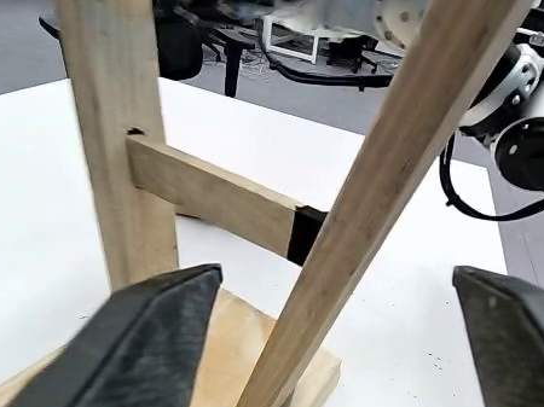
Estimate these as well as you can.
**Question:** How far from the camera would you say the spot at pixel x=417, y=267 is, in mm? Return JSON.
**Answer:** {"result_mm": 361}

**Question:** Please compare the spot at pixel x=357, y=271 and the spot at pixel x=158, y=304 and say which is nearer to the camera. Return JSON.
**Answer:** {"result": "spot at pixel x=158, y=304"}

**Question:** What's the range from the camera to the spot at pixel x=145, y=173, in mm? Return JSON.
**Answer:** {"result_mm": 190}

**Question:** Can you tell if the spot at pixel x=287, y=373 is closer to the camera than the spot at pixel x=393, y=0? Return JSON.
**Answer:** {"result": true}

**Question:** Let me know the depth of the spot at pixel x=378, y=368. Report lengths in mm. Return JSON.
**Answer:** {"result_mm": 251}

